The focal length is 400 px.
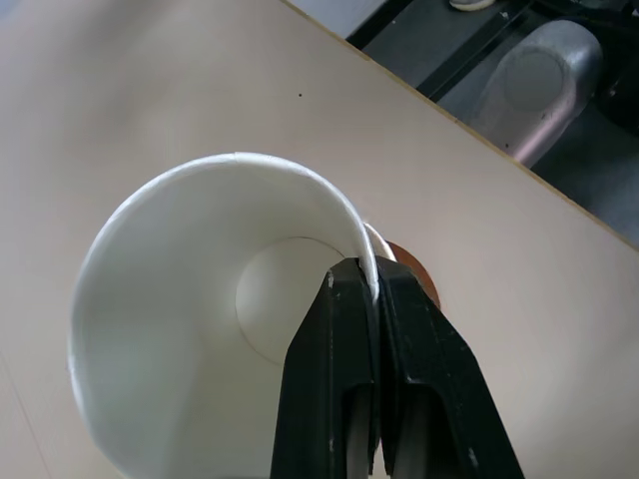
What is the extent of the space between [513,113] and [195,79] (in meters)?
0.31

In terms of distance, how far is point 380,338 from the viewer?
69 millimetres

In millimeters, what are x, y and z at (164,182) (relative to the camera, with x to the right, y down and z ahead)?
(-34, -13, 86)

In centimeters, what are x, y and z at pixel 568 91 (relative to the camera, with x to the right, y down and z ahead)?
(22.9, -13.9, 35.8)

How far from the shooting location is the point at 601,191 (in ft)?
2.73

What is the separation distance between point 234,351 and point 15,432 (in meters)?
0.29

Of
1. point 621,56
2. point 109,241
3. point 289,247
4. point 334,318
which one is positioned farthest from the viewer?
point 621,56

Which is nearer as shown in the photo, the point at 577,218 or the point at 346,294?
the point at 346,294

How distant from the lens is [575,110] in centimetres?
36.7

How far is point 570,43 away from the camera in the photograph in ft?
1.17

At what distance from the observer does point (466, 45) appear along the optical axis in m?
1.01

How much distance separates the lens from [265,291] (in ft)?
0.49

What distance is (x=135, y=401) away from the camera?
0.09 metres

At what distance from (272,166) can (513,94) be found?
1.290ft

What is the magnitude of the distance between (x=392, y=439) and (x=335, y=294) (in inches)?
1.01

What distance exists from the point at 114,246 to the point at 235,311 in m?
0.07

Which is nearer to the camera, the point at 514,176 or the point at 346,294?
the point at 346,294

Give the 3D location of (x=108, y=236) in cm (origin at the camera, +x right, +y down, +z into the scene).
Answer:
(-4.8, -0.1, 8.8)

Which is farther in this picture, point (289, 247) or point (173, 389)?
point (289, 247)

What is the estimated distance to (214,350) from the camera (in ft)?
0.44

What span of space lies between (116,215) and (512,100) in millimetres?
409

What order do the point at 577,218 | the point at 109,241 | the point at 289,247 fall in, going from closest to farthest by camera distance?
the point at 109,241
the point at 289,247
the point at 577,218

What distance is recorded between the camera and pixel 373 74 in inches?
11.34
